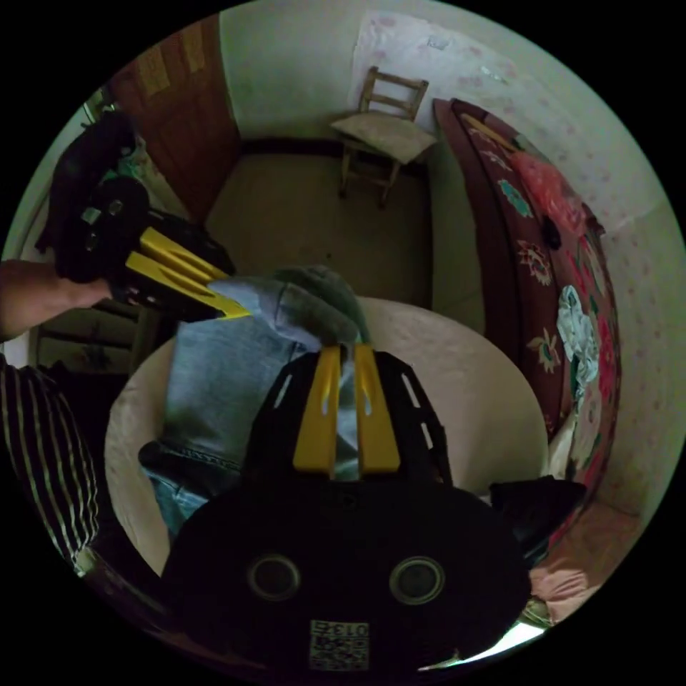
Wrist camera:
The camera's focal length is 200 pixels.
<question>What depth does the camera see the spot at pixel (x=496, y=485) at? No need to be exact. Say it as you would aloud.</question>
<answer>twenty-four centimetres</answer>
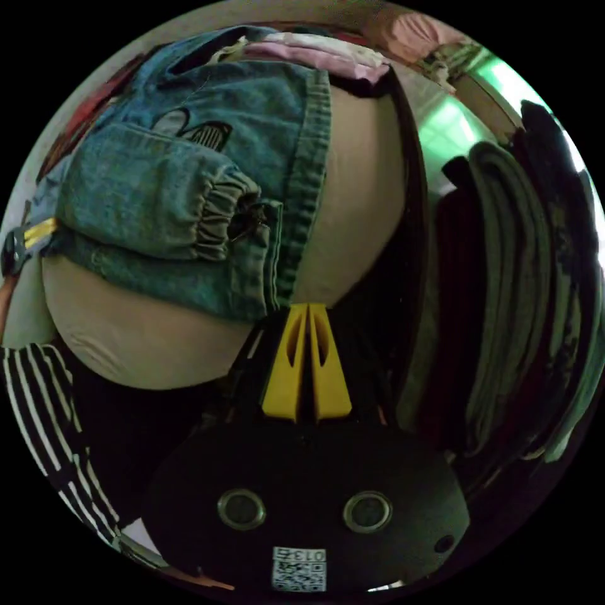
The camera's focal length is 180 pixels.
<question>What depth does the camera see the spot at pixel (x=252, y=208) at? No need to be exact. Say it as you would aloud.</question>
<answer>seventeen centimetres</answer>
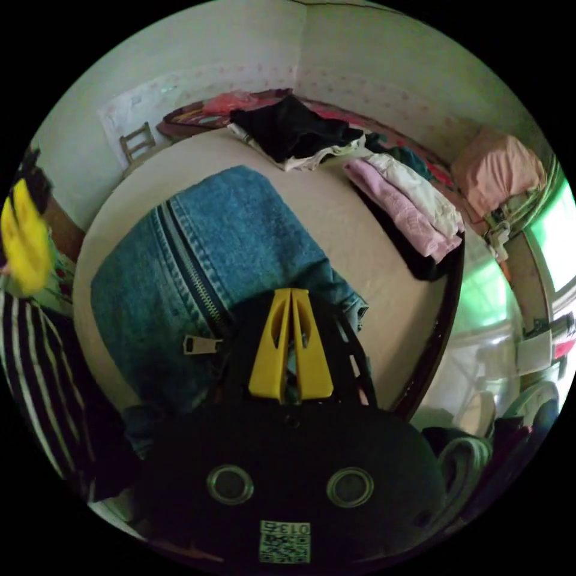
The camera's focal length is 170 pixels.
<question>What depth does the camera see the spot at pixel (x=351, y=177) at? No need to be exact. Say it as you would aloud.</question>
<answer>thirty-four centimetres</answer>
